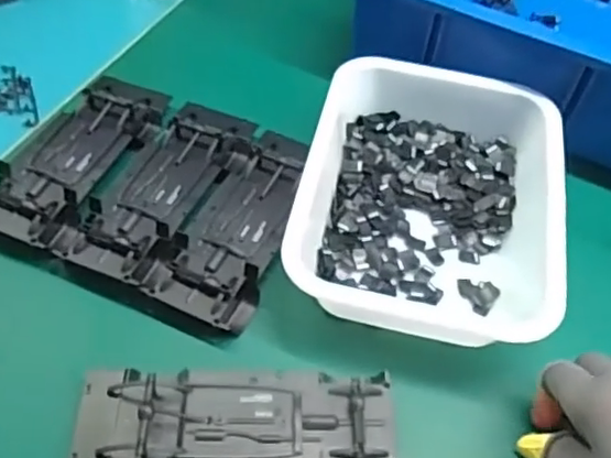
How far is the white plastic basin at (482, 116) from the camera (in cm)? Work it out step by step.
Edges: (423, 65), (424, 338)
Physical span ~ 21.3 cm
Apparent span = sqrt((424 - 423)**2 + (338 - 65)**2) = 273 px
Focal length ~ 660 px
Depth = focal length * physical span / apparent span = 660 * 21.3 / 273 = 51.5 cm
